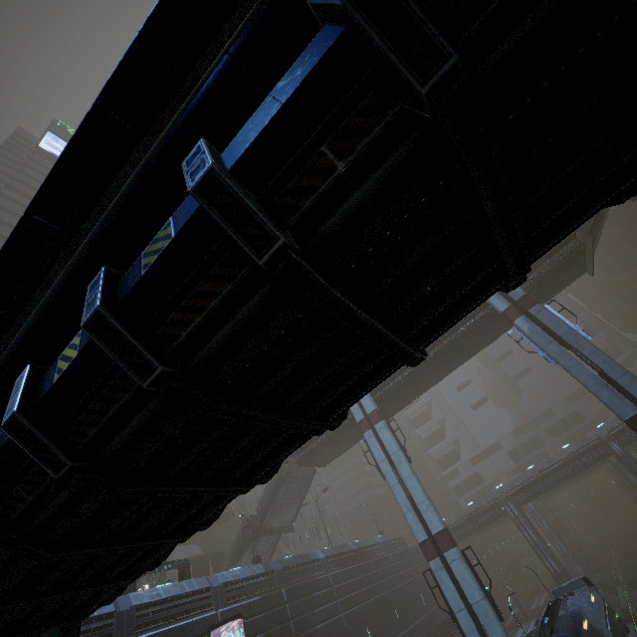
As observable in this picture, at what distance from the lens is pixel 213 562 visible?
41.5m

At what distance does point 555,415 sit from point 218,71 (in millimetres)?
91192

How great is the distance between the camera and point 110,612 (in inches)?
658

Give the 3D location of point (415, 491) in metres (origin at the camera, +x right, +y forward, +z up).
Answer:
(6.73, 22.09, -11.98)

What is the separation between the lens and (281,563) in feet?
86.7

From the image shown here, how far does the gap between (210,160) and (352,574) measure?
1513 inches

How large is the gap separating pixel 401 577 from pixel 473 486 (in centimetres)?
5056

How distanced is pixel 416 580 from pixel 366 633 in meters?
12.9

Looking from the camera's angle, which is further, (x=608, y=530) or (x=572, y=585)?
(x=608, y=530)

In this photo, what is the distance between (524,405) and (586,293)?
31431 millimetres

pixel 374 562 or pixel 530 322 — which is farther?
pixel 374 562

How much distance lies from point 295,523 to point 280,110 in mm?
60676

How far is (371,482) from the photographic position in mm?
78125

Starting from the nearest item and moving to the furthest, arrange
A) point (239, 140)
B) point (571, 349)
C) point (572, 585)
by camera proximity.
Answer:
point (239, 140), point (571, 349), point (572, 585)

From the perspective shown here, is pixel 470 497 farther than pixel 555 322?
Yes

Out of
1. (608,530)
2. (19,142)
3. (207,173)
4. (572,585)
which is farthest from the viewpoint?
(608,530)

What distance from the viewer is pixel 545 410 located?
241ft

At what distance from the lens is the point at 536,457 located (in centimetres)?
7100

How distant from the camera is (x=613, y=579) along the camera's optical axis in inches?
1725

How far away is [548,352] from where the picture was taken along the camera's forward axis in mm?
20438

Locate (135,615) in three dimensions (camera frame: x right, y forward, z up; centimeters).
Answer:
(-992, 1730, -1613)

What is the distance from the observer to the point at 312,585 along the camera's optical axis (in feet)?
86.2

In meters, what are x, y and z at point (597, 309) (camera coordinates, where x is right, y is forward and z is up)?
(67.66, 77.19, 2.29)
